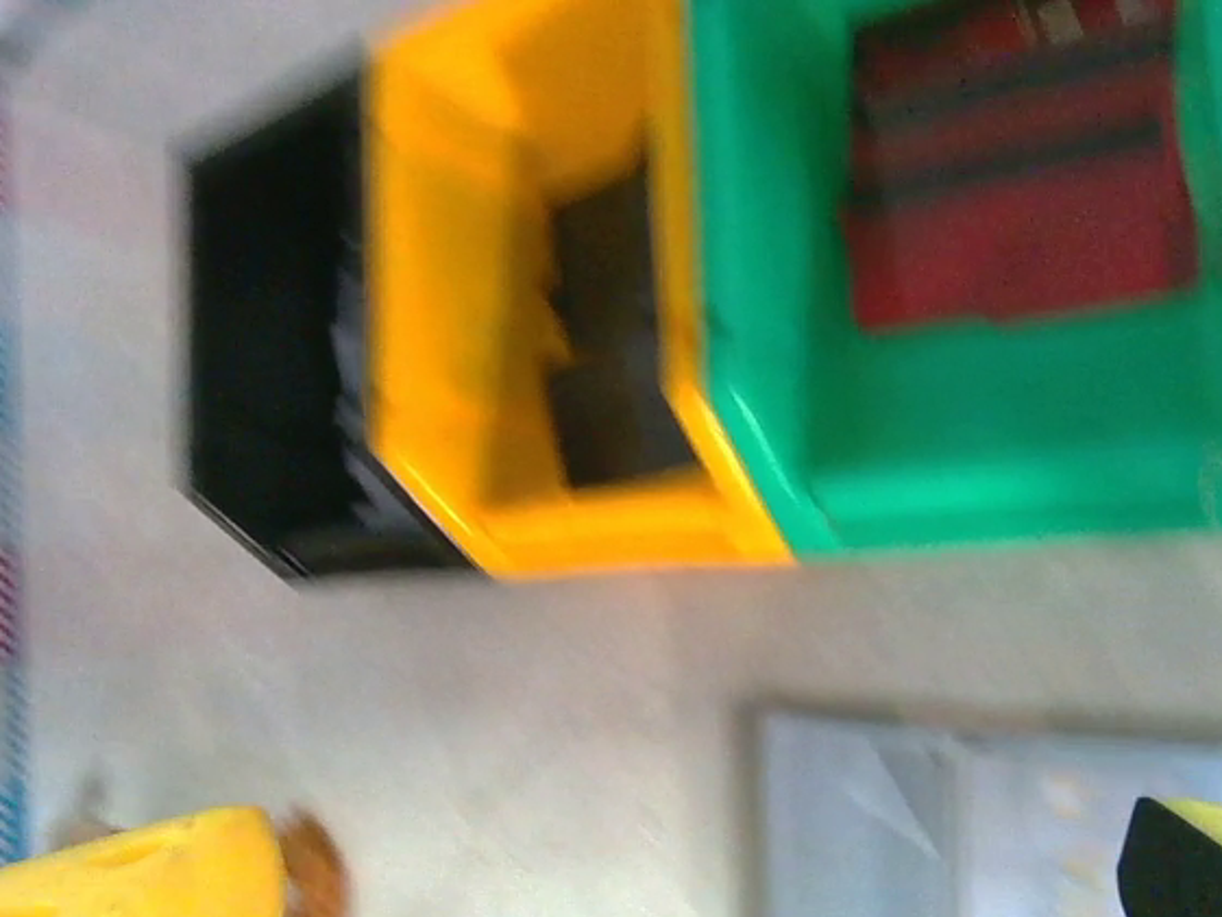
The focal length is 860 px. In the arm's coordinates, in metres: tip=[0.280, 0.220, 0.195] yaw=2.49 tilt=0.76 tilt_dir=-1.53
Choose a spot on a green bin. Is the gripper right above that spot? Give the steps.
Green bin: at (981, 469)
Spot straight below the gripper: (1024, 700)
Gap right in the image ≈ 0.002 m
Gap up in the image ≈ 0.060 m
Image right, in the arm's axes = (cos(yaw), sin(yaw)) = (cos(2.49), sin(2.49)) = (-0.795, 0.606)
Image up, in the arm's axes = (-sin(yaw), cos(yaw)) = (-0.606, -0.795)
Move = gap right × image right + gap up × image up = 0.002 × (-0.795, 0.606) + 0.060 × (-0.606, -0.795) = (-0.038, -0.046) m
Goal = tip + move = (0.280, 0.220) + (-0.038, -0.046) = (0.242, 0.174) m
Length of the move = √((-0.038)² + (-0.046)²) = 0.060 m
Lined up (within 0.02 m)? 0.060 ≥ 0.02, so no
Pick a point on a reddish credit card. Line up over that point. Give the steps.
Reddish credit card: at (1020, 188)
Spot straight below the gripper: (1024, 700)
Gap right in the image ≈ 0.010 m
Gap up in the image ≈ 0.143 m
Image right, in the arm's axes = (cos(yaw), sin(yaw)) = (cos(2.49), sin(2.49)) = (-0.795, 0.606)
Image up, in the arm's axes = (-sin(yaw), cos(yaw)) = (-0.606, -0.795)
Move = gap right × image right + gap up × image up = 0.010 × (-0.795, 0.606) + 0.143 × (-0.606, -0.795) = (-0.095, -0.108) m
Goal = tip + move = (0.280, 0.220) + (-0.095, -0.108) = (0.185, 0.112) m
Length of the move = √((-0.095)² + (-0.108)²) = 0.144 m
Lined up before moving (within 0.02 m)? 0.144 ≥ 0.02, so no
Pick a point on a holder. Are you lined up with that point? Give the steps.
Holder: at (1003, 870)
Spot straight below the gripper: (1024, 700)
Gap right in the image ≈ -0.006 m
Gap up in the image ≈ -0.046 m
Image right, in the arm's axes = (cos(yaw), sin(yaw)) = (cos(2.49), sin(2.49)) = (-0.795, 0.606)
Image up, in the arm's axes = (-sin(yaw), cos(yaw)) = (-0.606, -0.795)
Move = gap right × image right + gap up × image up = -0.006 × (-0.795, 0.606) + (-0.046) × (-0.606, -0.795) = (0.033, 0.033) m
Goal = tip + move = (0.280, 0.220) + (0.033, 0.033) = (0.313, 0.253) m
Length of the move = √(0.033² + 0.033²) = 0.047 m
Lined up (within 0.02 m)? 0.047 ≥ 0.02, so no
